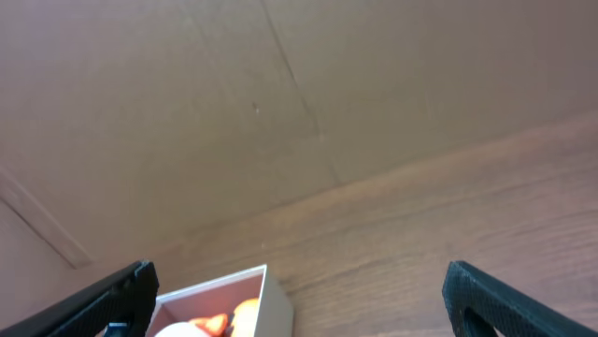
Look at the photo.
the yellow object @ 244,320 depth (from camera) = 376 mm
